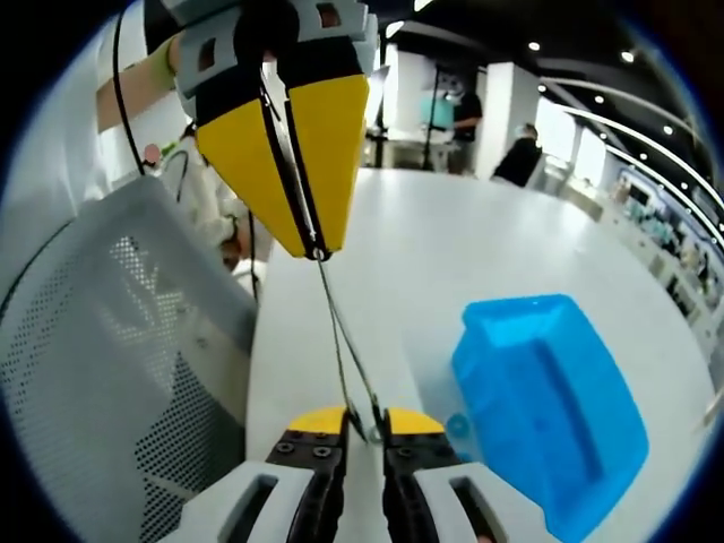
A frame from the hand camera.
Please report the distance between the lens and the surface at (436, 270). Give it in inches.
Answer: Around 10.3 inches
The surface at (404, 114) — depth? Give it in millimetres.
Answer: Around 3240 millimetres
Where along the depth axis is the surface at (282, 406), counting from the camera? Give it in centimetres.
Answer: Around 13.8 centimetres
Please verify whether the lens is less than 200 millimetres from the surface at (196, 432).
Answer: Yes
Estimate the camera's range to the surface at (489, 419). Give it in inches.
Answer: Around 4.5 inches
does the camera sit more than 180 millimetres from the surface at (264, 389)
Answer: No
